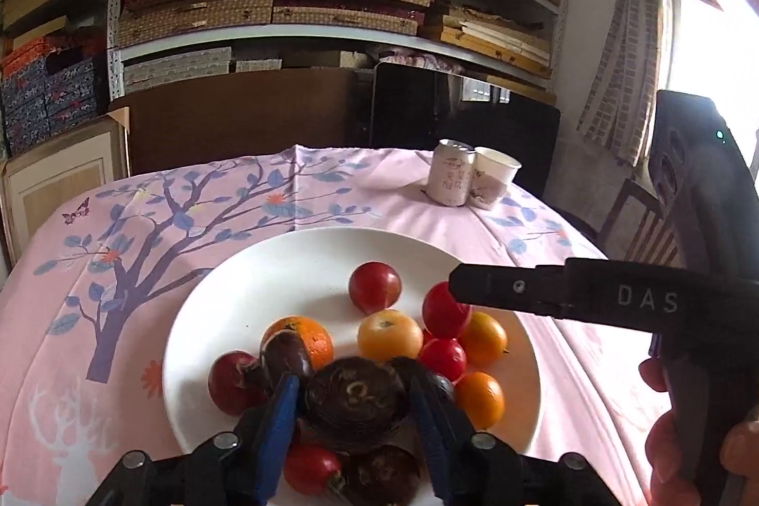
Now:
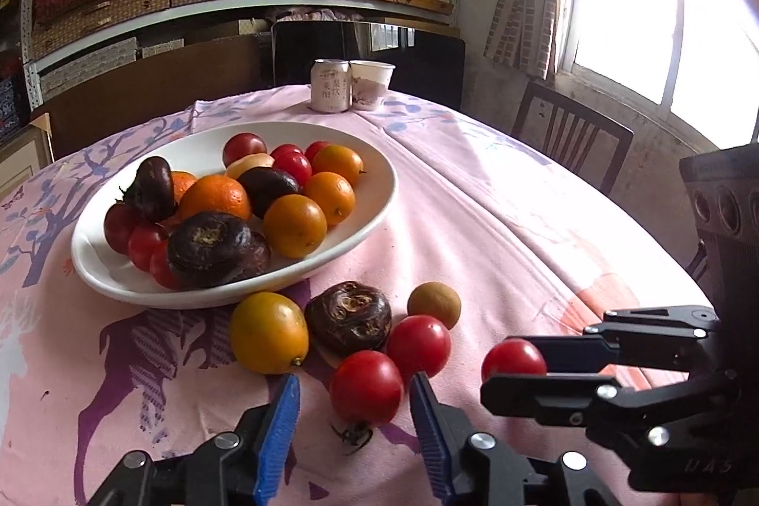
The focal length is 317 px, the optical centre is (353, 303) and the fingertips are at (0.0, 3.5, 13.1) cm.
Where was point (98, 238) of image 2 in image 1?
[195, 376]
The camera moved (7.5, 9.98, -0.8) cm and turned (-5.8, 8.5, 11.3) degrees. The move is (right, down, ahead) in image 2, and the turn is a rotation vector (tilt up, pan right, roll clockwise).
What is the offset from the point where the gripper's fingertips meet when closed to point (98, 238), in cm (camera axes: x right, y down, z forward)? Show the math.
In image 1: (195, 376)
Lens distortion: too large to triangulate
Depth by eye: about 17.7 cm
Right of the camera: about -19.2 cm
Down from the camera: about -4.9 cm
From the fingertips = (right, down, depth) - fingertips = (-19.2, -4.9, 17.7) - (0.0, 3.5, 13.1) = (-19.2, -8.4, 4.6) cm
If I closed now, would that point be between the fingertips? no
